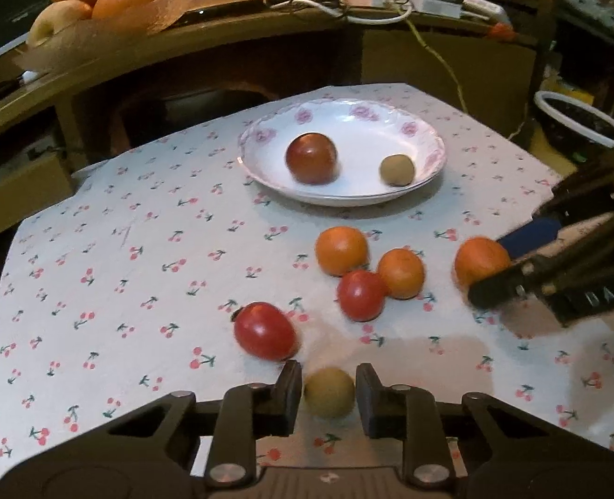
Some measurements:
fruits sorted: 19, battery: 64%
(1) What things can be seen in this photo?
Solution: There are red, orange and tan round fruits, a plate, a patterned tablecloth, some cables and dark gripper jaws.
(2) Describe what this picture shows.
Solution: A gripper reaches over a cloth-covered table scattered with small round fruits, while another gripper on the right holds an orange one.
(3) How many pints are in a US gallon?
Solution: 8 pints
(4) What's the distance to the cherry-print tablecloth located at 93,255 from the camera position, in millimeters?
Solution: around 254mm
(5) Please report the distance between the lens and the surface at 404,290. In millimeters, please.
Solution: around 200mm
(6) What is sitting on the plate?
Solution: A dark red round fruit and a smaller tan round one are on the plate.
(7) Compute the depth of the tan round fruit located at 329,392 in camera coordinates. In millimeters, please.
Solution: around 139mm
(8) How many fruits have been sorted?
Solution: 19 fruits have been sorted.
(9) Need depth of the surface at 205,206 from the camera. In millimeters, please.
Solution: around 288mm
